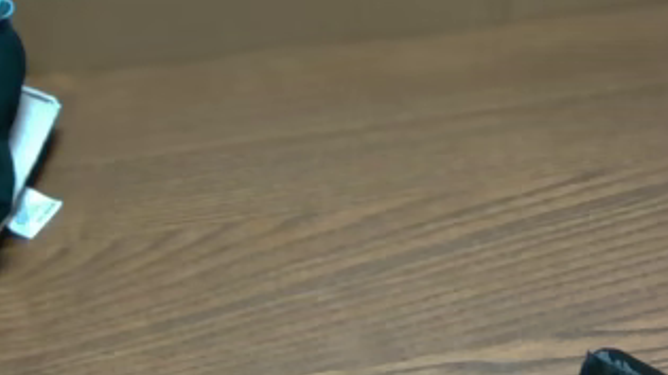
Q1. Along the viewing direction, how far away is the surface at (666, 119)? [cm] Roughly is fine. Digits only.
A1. 51

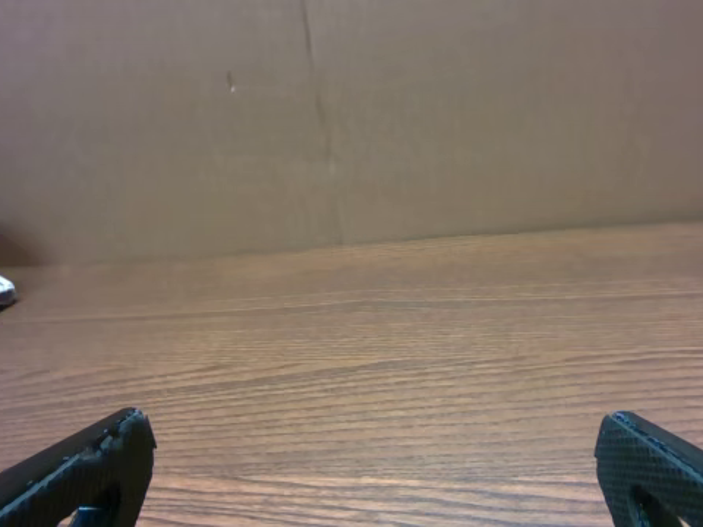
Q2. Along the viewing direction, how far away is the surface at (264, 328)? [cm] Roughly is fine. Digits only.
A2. 49

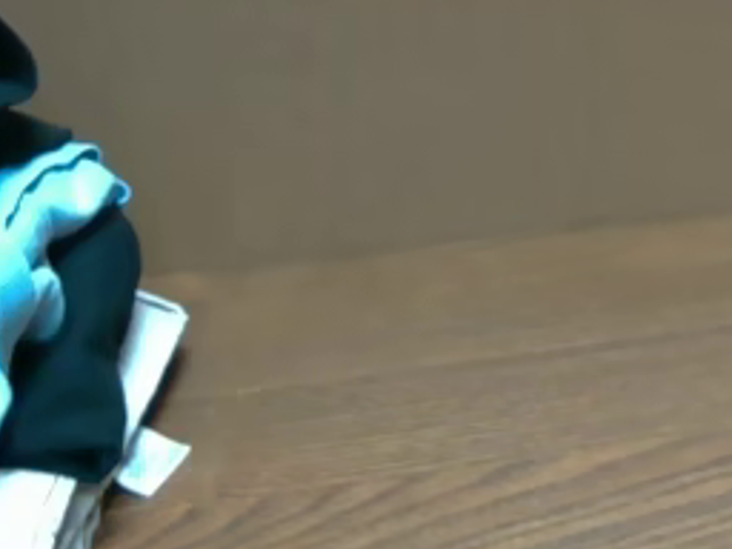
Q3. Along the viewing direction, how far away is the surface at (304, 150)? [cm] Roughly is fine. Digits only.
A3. 60

